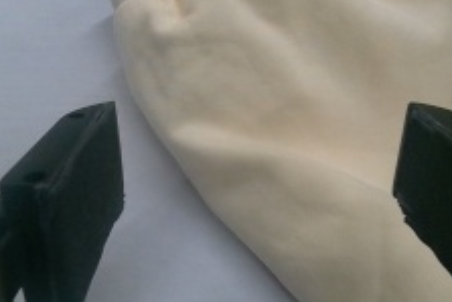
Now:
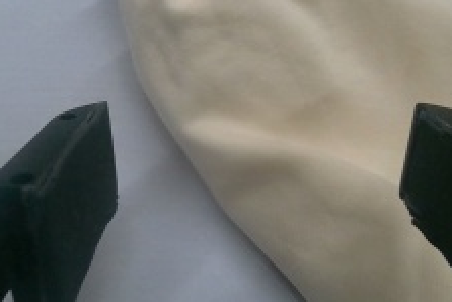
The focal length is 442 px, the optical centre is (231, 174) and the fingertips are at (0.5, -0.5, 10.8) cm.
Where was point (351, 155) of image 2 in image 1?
[324, 156]
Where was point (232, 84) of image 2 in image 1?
[212, 95]
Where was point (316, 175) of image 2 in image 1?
[293, 175]
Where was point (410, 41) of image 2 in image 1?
[372, 53]
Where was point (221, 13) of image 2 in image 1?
[201, 33]
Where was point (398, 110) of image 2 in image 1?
[364, 116]
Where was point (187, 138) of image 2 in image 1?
[175, 144]
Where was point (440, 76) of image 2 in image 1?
[401, 84]
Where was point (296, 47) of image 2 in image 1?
[267, 61]
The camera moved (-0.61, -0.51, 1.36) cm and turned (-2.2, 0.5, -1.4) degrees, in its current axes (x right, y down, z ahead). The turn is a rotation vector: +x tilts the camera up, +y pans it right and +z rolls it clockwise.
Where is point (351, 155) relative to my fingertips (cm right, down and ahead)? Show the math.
Match in image 1: (324, 156)
Lens distortion: small
Corrected for the turn = (324, 156) rotated by (2.2, -0.5, 1.4) degrees = (321, 141)
Disparity in x = 321 − 351 = -30 px
Pixels from centre = 321 − 231 = 90 px
Depth = (focal length × move right − pixels from centre × move ahead) ÷ disparity = (442 × (-0.61) − 90 × 1.36) ÷ (-30) = (-269.62 − 122.4) ÷ (-30) = -392.02 ÷ (-30) = 13.1 cm
Right of the camera = (x − centre x) × depth ÷ focal length = (351 − 231) × 13.1 ÷ 442 = 3.6 cm
Down from the camera = (y − centre y) × depth ÷ focal length = (155 − 174) × 13.1 ÷ 442 = -0.6 cm
Offset = (right, down, depth) − fingertips = (3.6, -0.6, 13.1) − (0.5, -0.5, 10.8) = (3.1, -0.1, 2.3) cm
Would closing now pinch that exact spot? no
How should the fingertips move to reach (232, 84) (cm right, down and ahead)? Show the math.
Match in image 1: (212, 95)
Lens distortion: small
Corrected for the turn = (212, 95) rotated by (2.2, -0.5, 1.4) degrees = (210, 77)
Disparity in x = 210 − 232 = -22 px
Pixels from centre = 210 − 231 = -21 px
Depth = (focal length × move right − pixels from centre × move ahead) ÷ disparity = (442 × (-0.61) − (-21) × 1.36) ÷ (-22) = (-269.62 − (-28.56)) ÷ (-22) = -241.06 ÷ (-22) = 11.0 cm
Right of the camera = (x − centre x) × depth ÷ focal length = (232 − 231) × 11.0 ÷ 442 = 0.0 cm
Down from the camera = (y − centre y) × depth ÷ focal length = (84 − 174) × 11.0 ÷ 442 = -2.2 cm
Offset = (right, down, depth) − fingertips = (0.0, -2.2, 11.0) − (0.5, -0.5, 10.8) = (-0.5, -1.7, 0.2) cm
Would closing now pinch that exact spot? maybe
